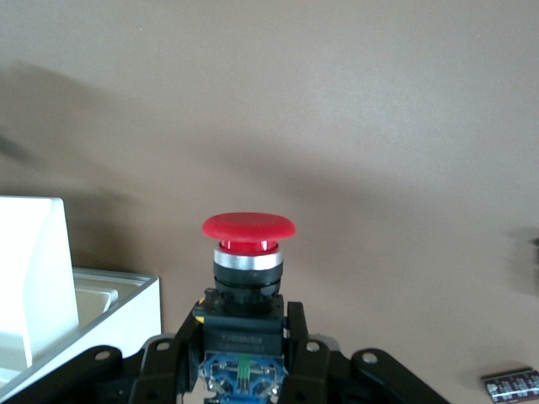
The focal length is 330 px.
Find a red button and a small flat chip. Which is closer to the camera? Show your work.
Red button: at (248, 225), depth ≈ 14.2 cm
Small flat chip: at (512, 383), depth ≈ 39.4 cm
Compare the depths: 14.2 < 39.4
Closer to the camera: red button
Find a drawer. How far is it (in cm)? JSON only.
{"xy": [114, 295], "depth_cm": 41.4}
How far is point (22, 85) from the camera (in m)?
0.478
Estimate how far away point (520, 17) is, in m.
0.336
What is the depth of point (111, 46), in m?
0.437
